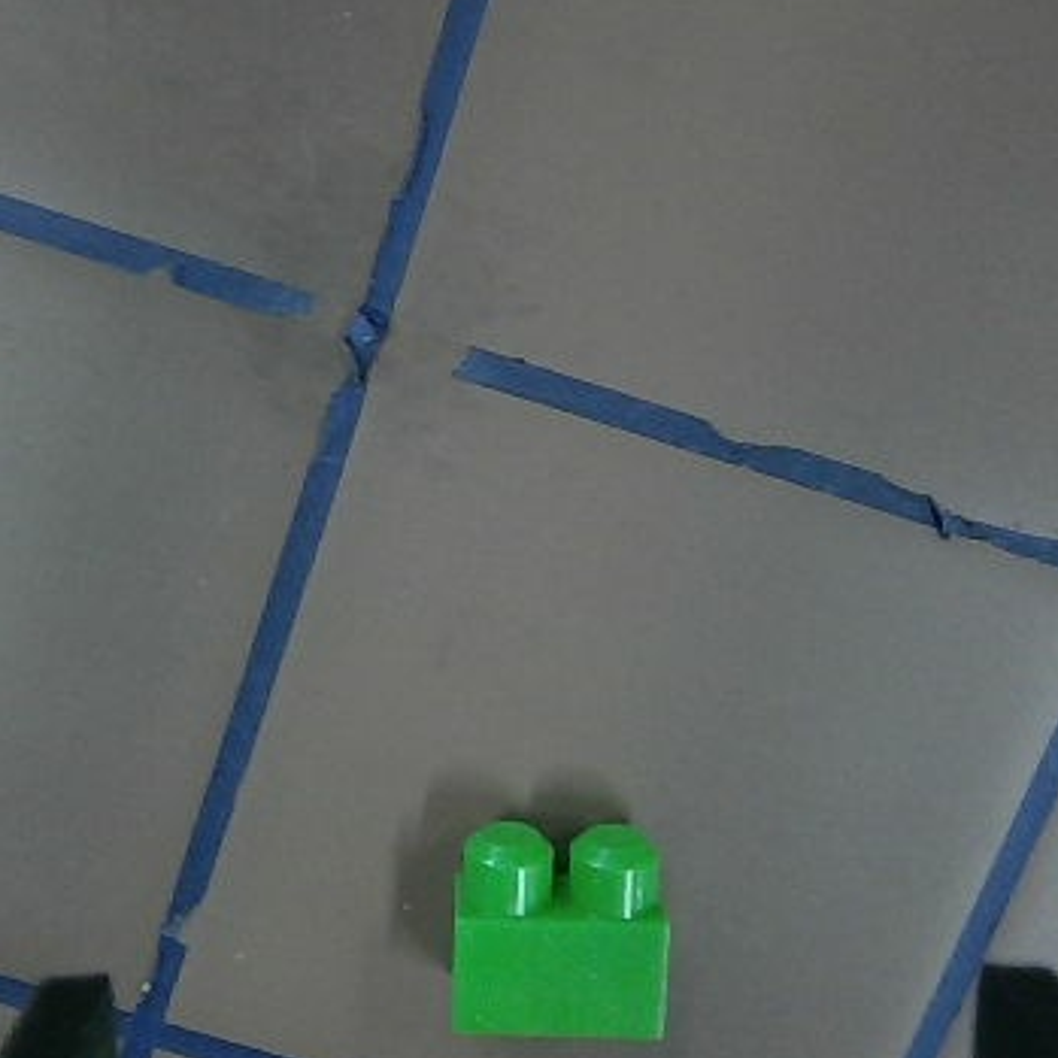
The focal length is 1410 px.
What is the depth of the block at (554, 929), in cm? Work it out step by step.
True size ≈ 6.2 cm
Opposite edges: (455, 927), (667, 933)
Size in pixels = √((667 - 455)² + (933 - 927)²) = 212 px
Depth = focal length × true size / size in pixels = 1410 × 6.2 / 212 = 41.2 cm
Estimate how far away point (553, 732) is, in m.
0.431
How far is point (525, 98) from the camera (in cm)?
38.9
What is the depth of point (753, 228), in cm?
39.5
